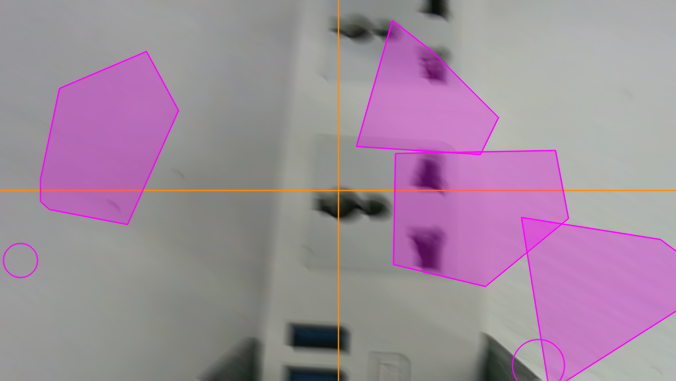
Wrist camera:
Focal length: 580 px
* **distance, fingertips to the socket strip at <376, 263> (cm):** 3
